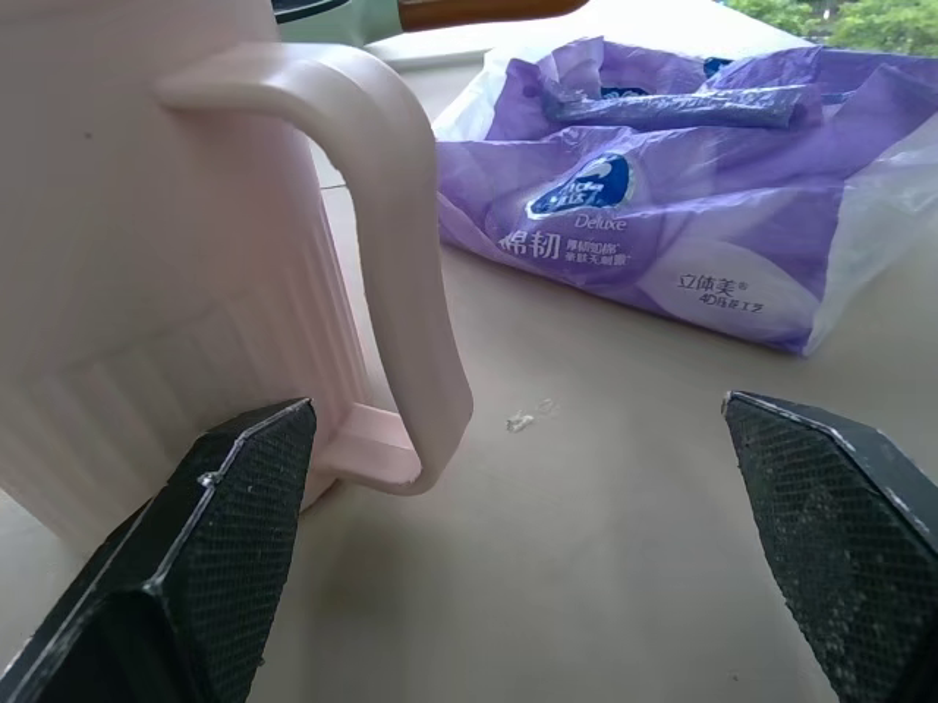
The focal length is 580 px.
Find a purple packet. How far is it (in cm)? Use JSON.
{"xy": [689, 205], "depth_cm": 14.9}
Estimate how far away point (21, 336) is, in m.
0.077
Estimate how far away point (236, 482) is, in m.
0.070
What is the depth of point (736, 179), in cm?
15.5
